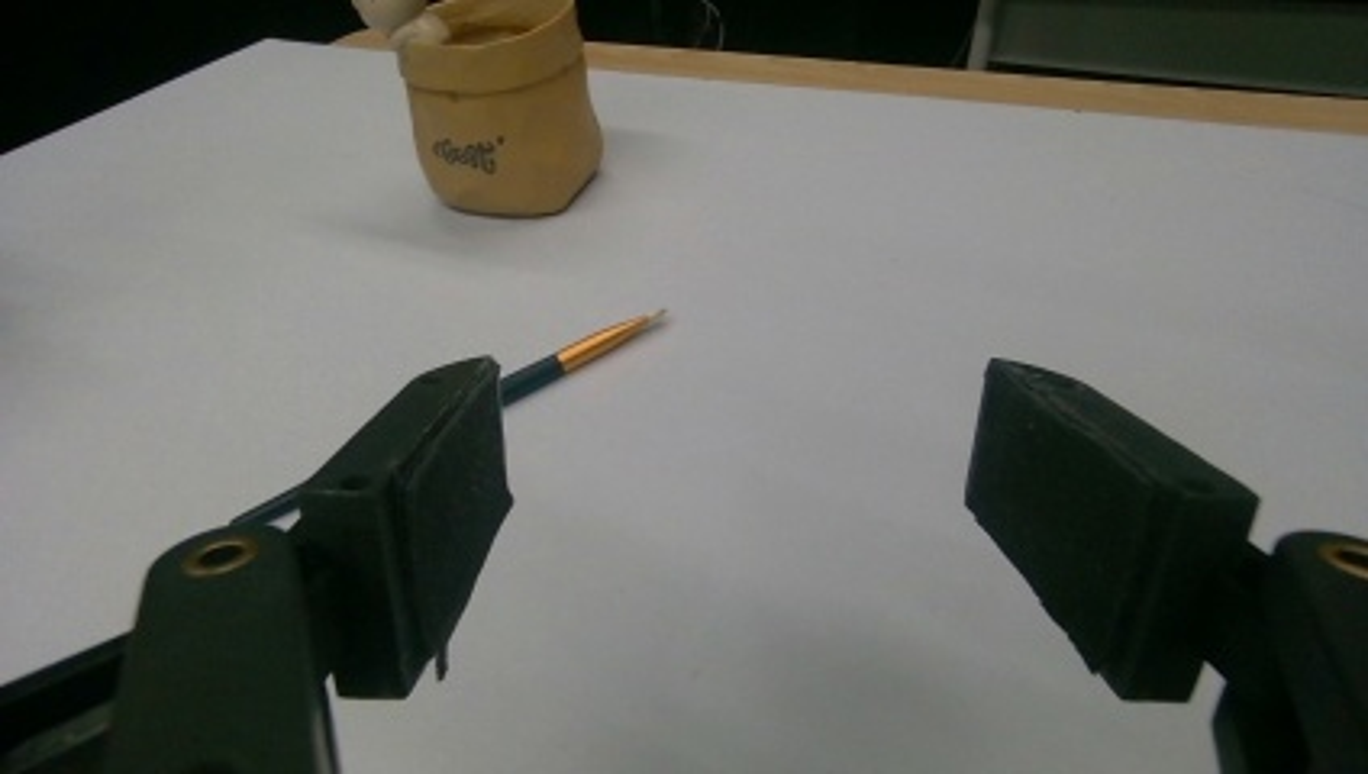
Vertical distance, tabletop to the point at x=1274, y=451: 0.0 centimeters
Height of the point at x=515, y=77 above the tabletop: 6.2 centimeters
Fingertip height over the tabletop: 7.5 centimeters
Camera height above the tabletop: 15.9 centimeters
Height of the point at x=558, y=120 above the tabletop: 4.0 centimeters
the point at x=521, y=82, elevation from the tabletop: 5.9 centimeters
